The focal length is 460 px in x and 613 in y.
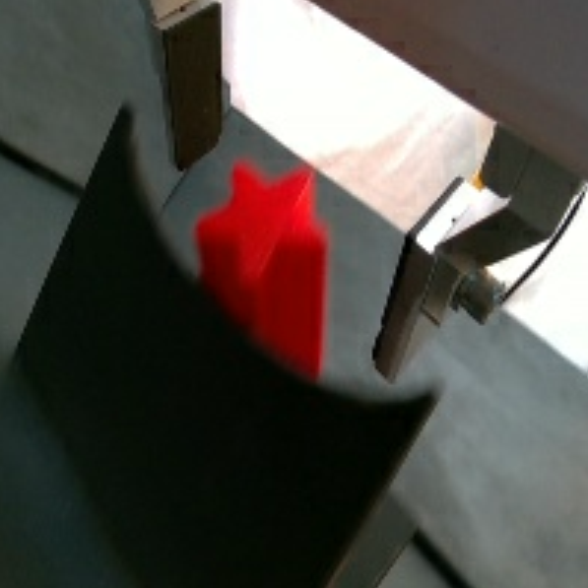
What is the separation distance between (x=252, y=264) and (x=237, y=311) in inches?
0.41

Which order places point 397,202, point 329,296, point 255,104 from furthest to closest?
1. point 255,104
2. point 397,202
3. point 329,296

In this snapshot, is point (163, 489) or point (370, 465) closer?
point (370, 465)

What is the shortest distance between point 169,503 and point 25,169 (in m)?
0.301

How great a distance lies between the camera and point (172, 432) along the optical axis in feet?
0.394

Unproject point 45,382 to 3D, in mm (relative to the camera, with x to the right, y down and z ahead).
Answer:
(-82, 22, 145)

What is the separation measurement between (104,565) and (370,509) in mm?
69

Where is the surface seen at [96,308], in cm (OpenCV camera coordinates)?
(-6.2, 0.3, 14.0)

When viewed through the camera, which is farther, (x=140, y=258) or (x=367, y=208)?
(x=367, y=208)

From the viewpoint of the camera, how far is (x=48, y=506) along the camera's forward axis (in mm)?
113

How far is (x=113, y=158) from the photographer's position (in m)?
0.147

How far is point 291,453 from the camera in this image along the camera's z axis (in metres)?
0.105

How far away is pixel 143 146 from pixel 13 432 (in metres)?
0.361

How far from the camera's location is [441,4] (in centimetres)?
8.1

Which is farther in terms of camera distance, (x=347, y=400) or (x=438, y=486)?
(x=438, y=486)

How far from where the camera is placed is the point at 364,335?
393mm

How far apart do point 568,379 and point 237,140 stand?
1.255ft

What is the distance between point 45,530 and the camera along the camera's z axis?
10.7cm

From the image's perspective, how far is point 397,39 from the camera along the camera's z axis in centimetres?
8.7

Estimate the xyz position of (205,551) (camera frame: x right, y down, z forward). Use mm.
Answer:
(-22, 48, 111)

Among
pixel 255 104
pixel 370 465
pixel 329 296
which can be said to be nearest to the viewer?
pixel 370 465

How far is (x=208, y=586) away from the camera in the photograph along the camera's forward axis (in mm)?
109

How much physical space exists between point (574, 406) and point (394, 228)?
19.7 centimetres
